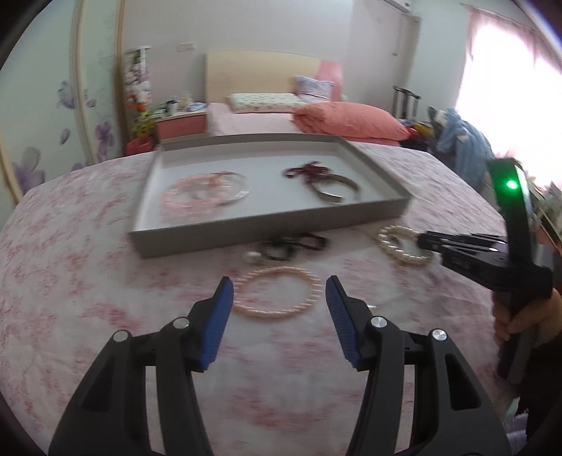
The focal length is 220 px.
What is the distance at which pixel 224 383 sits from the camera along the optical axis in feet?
0.362

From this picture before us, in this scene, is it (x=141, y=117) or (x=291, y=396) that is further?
(x=141, y=117)

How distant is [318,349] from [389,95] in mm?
3330

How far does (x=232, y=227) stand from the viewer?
18.0 centimetres

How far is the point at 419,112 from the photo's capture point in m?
2.151

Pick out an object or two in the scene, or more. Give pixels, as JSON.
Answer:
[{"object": "blurred pink bracelet", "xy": [278, 294]}]

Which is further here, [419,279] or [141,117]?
[141,117]

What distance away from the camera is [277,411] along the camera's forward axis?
100mm

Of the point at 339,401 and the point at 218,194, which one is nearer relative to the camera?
the point at 339,401

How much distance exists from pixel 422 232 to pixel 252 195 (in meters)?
0.228

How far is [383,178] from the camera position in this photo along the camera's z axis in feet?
0.957

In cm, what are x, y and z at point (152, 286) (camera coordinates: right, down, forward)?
(-10.8, 4.8, 15.5)

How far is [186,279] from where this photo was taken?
16.6 cm

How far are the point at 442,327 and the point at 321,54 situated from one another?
2.597 m

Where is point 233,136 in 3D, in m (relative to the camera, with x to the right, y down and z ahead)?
(-0.075, -0.150, 0.324)

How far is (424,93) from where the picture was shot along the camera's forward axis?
196.2 cm

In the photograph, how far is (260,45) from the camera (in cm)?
154.9

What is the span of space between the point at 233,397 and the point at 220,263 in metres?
0.112
